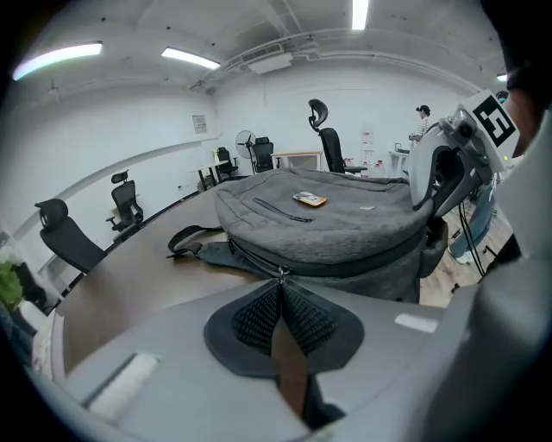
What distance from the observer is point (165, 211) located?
2.584 meters

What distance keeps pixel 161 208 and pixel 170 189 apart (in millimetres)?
509

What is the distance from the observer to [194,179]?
10.521ft

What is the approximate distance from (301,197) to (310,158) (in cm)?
326.1

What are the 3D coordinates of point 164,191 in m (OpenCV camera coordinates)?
(-2.696, -0.634, 2.491)

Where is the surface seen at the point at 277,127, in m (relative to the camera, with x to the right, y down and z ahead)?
(-0.006, -2.309, 2.925)

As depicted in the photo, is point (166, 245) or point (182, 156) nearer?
point (166, 245)

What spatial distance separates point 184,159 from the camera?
2782 millimetres

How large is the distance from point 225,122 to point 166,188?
2529mm

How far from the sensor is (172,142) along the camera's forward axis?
2354mm

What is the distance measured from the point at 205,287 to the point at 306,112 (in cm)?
358.1

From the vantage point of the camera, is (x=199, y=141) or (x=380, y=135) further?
(x=199, y=141)

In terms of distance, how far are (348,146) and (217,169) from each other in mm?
3069

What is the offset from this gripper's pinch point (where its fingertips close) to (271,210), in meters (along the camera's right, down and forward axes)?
(-0.021, -0.069, 0.160)

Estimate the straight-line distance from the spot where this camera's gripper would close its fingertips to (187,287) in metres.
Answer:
0.181

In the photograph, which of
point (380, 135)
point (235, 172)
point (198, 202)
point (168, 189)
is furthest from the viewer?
point (235, 172)

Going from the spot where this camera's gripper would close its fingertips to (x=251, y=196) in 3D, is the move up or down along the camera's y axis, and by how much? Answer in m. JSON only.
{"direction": "up", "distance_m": 0.108}

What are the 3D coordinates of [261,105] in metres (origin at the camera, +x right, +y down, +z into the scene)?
(-0.406, -2.894, 2.730)

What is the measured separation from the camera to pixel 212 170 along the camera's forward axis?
3.139 meters

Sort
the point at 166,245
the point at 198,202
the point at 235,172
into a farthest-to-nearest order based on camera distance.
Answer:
the point at 235,172 → the point at 198,202 → the point at 166,245

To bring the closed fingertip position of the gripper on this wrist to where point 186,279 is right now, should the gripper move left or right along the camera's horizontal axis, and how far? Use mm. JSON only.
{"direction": "left", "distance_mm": 168}

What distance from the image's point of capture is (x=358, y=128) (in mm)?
2295

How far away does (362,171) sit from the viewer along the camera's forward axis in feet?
7.699

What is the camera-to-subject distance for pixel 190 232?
0.951 ft

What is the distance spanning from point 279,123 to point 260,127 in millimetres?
561

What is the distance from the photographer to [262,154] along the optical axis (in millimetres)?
2963
